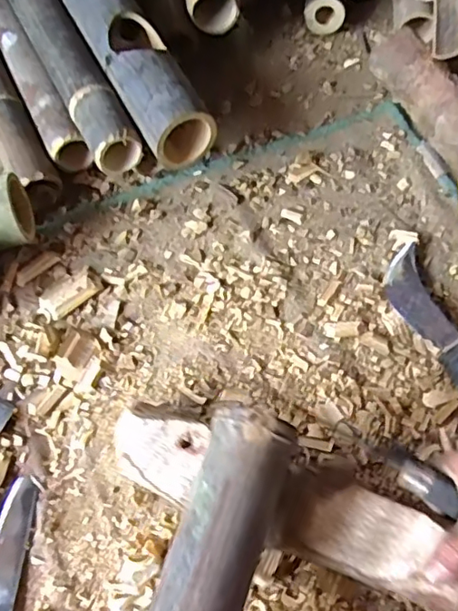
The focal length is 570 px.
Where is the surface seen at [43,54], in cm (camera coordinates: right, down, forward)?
(-22.3, -29.6, 71.9)

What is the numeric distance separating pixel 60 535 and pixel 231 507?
0.220 metres

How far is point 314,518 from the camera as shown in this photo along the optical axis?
47.7cm

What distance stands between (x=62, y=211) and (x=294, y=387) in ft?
1.178

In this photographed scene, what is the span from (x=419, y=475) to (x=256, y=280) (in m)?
0.288

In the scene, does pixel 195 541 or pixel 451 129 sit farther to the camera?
pixel 451 129

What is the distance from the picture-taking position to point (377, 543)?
46.5cm

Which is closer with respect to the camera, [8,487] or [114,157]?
[8,487]

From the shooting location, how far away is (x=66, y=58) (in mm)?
688

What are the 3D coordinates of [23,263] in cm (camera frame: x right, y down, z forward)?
(-24.3, -4.7, 68.0)

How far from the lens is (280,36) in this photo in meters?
0.839

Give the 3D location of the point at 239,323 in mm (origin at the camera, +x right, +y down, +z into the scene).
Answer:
(12, 22, 637)

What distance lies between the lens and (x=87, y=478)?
1.850 feet

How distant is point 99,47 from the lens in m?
0.696

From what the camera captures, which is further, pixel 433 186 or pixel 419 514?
pixel 433 186

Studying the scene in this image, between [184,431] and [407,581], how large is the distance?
0.750 ft

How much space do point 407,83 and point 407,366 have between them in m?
0.354

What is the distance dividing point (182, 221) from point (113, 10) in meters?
0.244

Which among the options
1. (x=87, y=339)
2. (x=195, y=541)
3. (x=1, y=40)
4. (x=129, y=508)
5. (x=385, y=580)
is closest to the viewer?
(x=195, y=541)

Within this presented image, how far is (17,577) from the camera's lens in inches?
20.34

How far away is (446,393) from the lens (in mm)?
590

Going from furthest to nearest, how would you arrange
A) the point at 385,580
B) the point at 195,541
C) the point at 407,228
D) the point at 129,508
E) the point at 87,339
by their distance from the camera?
1. the point at 407,228
2. the point at 87,339
3. the point at 129,508
4. the point at 385,580
5. the point at 195,541

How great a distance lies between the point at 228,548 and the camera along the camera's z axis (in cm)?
40.4
